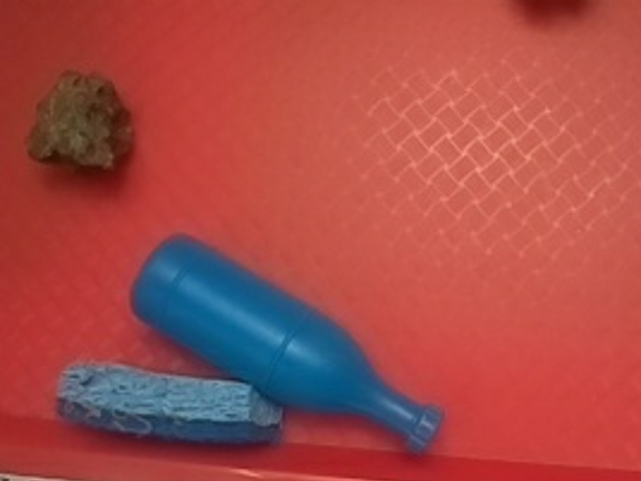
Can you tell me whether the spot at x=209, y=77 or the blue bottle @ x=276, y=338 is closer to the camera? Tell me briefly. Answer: The blue bottle @ x=276, y=338, I think.
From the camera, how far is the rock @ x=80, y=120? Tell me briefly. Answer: Close to 293 millimetres.
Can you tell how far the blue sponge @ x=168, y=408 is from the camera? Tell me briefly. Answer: Close to 274 millimetres.
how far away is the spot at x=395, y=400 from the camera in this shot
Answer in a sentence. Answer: It's 273 millimetres away.
